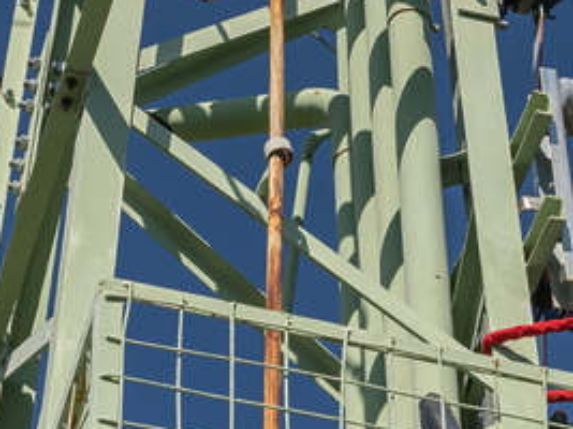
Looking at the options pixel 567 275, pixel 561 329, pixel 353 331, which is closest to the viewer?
pixel 353 331

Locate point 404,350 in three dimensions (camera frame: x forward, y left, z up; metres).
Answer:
(4.83, -0.28, -0.32)

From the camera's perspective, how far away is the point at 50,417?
5716 mm

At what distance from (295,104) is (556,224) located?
158 centimetres

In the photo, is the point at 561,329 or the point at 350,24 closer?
the point at 561,329

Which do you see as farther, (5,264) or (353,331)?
(5,264)

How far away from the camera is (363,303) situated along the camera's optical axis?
24.5ft

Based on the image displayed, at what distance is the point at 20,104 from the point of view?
28.1 feet

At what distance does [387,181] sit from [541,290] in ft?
2.51

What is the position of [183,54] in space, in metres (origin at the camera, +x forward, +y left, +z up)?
(6.97, 0.34, 0.53)

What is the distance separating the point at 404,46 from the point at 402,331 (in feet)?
4.38

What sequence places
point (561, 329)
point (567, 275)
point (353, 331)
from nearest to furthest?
1. point (353, 331)
2. point (561, 329)
3. point (567, 275)

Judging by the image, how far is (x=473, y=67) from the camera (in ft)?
22.9

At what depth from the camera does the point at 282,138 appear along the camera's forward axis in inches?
232

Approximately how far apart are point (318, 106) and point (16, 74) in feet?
4.98

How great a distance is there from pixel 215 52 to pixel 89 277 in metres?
1.17

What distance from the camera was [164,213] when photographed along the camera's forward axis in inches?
271

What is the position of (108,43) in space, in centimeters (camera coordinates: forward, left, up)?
(677, 57, 55)

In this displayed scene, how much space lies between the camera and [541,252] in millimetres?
6904

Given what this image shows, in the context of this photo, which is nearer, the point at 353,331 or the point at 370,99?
the point at 353,331

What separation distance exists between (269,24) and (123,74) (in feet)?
1.72

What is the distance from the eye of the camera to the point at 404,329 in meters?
6.44

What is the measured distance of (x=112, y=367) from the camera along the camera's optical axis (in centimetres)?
454
